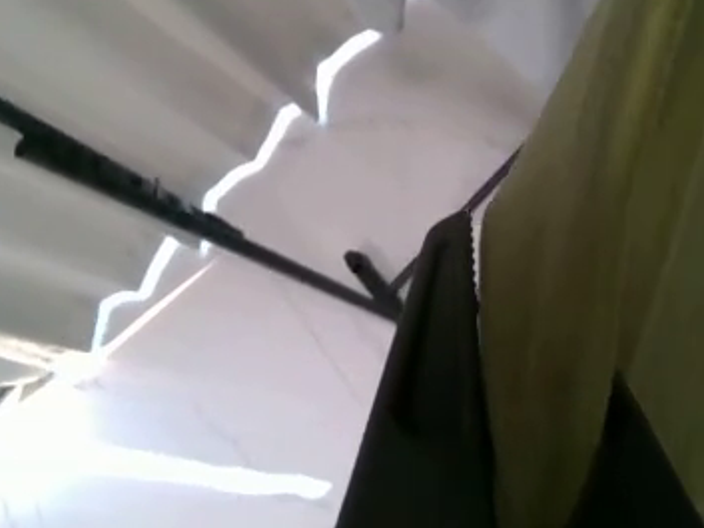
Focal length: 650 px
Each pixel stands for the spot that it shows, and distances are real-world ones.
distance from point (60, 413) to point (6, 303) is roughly one foot
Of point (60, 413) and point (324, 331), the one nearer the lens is point (324, 331).
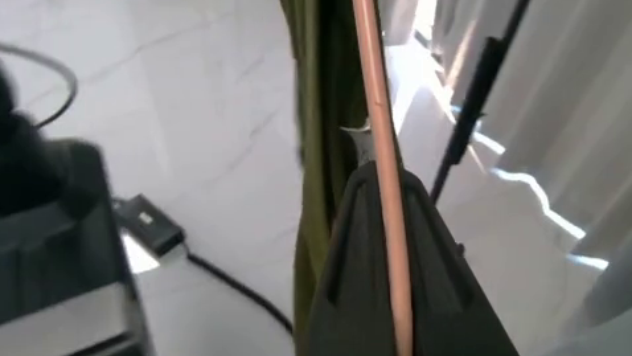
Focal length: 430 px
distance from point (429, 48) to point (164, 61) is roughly four feet
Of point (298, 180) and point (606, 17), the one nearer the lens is point (606, 17).
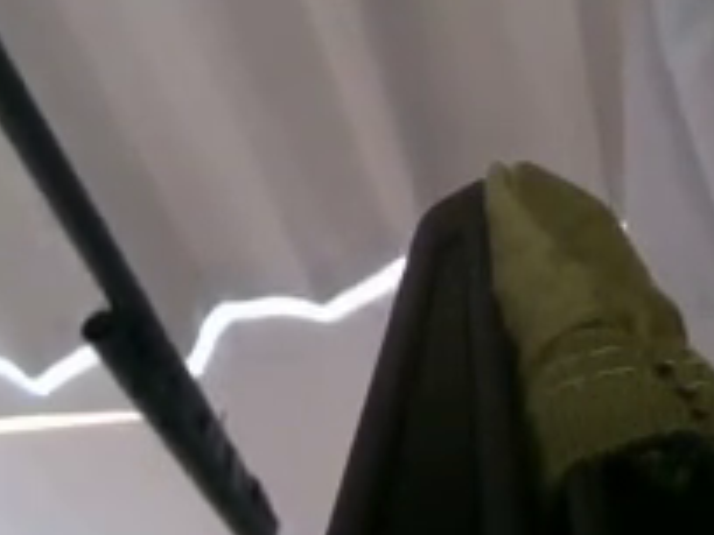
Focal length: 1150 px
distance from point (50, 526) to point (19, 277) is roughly one foot
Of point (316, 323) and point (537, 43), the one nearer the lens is point (537, 43).
